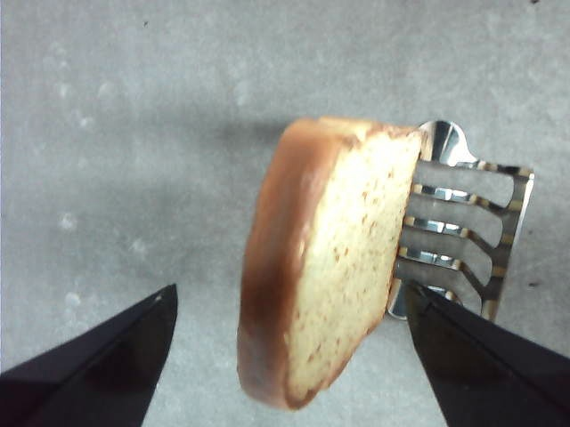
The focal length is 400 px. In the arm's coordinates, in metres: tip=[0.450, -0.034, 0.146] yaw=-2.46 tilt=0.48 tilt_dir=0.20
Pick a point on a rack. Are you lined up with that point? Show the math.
Rack: pixel (463, 227)
Going straight down, the gripper lands at: (291, 295)
Offset right in the image ≈ 0.047 m
Offset up in the image ≈ 0.004 m
Image right, in the arm's axes = (cos(yaw), sin(yaw)) = (cos(-2.46), sin(-2.46)) = (-0.777, -0.630)
Image up, in the arm's axes = (-sin(yaw), cos(yaw)) = (0.630, -0.777)
Move = offset right × image right + offset up × image up = 0.047 × (-0.777, -0.630) + 0.004 × (0.630, -0.777) = (-0.034, -0.033) m
Goal = tip + move = (0.450, -0.034) + (-0.034, -0.033) = (0.416, -0.067) m
Length of the move = √((-0.034)² + (-0.033)²) = 0.047 m
Lined up (within 0.02 m)? 0.047 ≥ 0.02, so no
